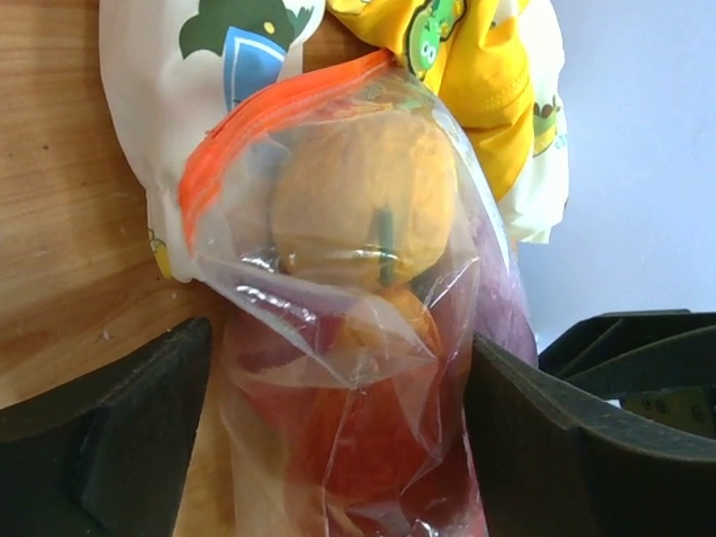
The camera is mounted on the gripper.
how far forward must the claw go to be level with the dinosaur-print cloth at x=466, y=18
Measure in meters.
0.207 meters or so.
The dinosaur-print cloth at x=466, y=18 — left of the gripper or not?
no
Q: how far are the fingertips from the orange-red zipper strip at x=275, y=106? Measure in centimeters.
Close to 6.5 centimeters.
